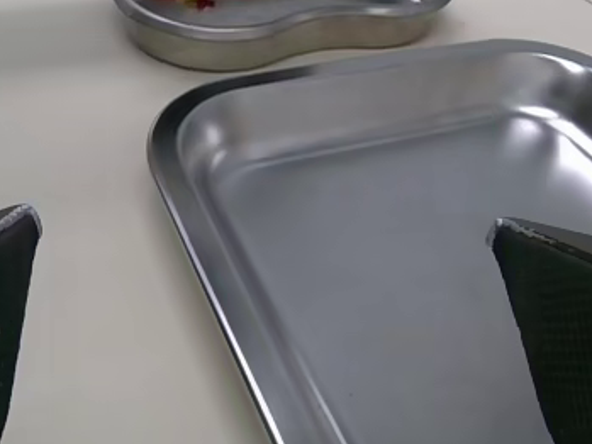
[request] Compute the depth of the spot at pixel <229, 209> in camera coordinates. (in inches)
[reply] 9.2
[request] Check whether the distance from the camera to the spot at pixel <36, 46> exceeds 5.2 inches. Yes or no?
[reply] Yes
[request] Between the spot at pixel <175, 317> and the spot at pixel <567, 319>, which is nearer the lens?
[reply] spot at pixel <567, 319>
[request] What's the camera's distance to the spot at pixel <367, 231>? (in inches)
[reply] 9.3
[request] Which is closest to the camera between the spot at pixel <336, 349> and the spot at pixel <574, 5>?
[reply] spot at pixel <336, 349>
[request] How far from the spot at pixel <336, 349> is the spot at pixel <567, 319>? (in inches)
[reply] 4.5
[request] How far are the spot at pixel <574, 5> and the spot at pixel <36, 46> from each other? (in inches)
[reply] 12.0
